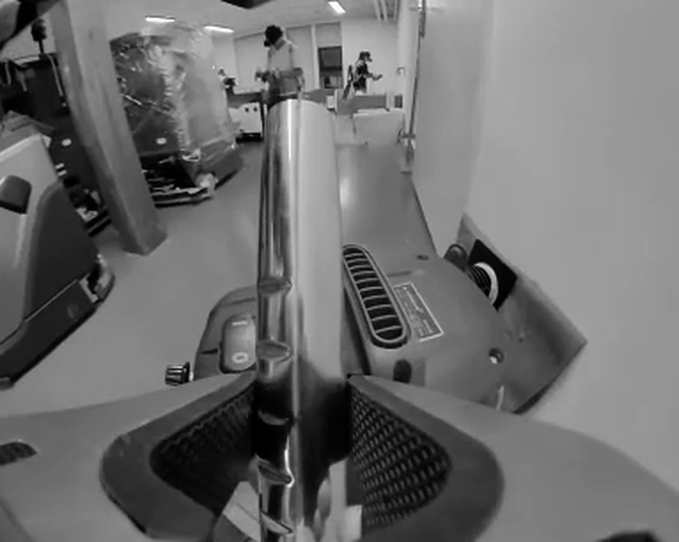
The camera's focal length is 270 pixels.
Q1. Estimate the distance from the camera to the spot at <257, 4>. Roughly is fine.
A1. Approx. 9 cm.

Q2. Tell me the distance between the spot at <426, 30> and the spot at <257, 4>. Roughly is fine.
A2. Approx. 135 cm.

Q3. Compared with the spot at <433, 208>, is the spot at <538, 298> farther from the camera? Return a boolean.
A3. False

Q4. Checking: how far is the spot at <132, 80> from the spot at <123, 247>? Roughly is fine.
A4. Approx. 94 cm.

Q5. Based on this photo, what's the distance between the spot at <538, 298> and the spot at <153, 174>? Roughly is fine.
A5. Approx. 191 cm.

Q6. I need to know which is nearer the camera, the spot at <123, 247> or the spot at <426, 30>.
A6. The spot at <426, 30>.

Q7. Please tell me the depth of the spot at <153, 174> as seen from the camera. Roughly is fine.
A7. Approx. 139 cm.

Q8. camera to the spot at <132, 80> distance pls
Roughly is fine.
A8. Approx. 97 cm.

